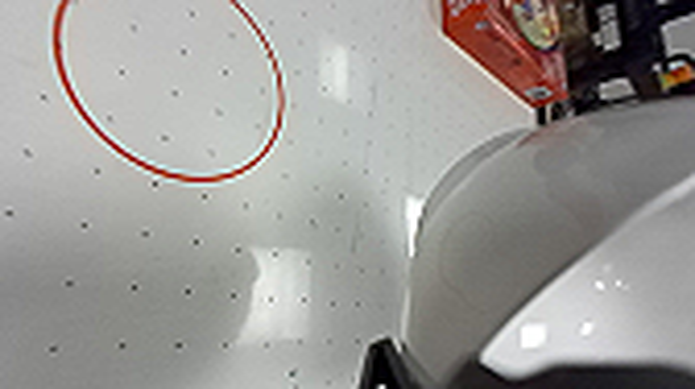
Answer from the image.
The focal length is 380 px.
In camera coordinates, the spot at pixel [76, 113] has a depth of 176 mm.
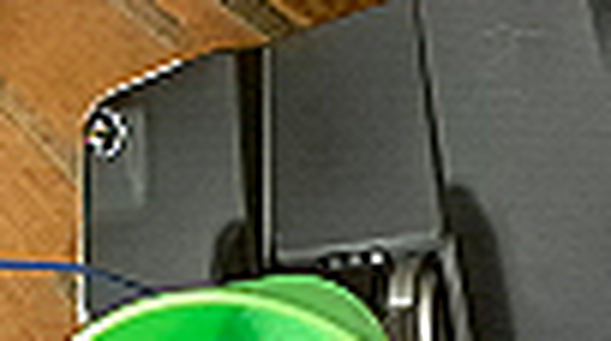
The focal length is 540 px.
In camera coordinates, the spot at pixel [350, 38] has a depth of 516 mm.
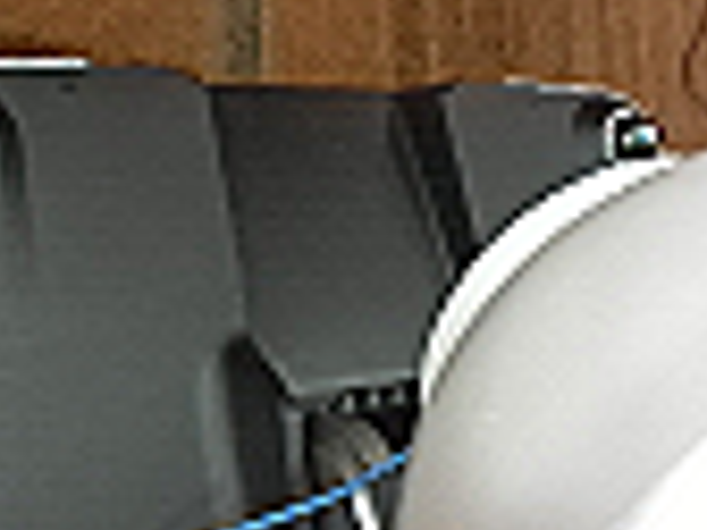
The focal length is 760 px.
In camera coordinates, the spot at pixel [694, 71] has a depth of 1173 mm.
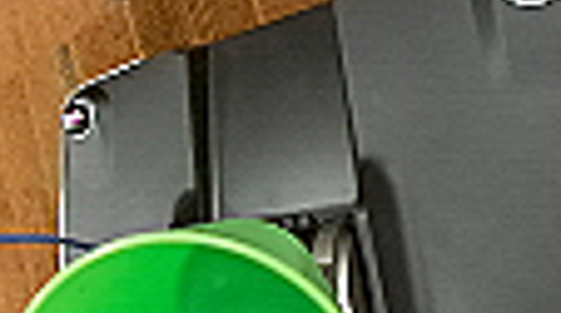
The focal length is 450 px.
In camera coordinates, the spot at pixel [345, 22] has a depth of 445 mm.
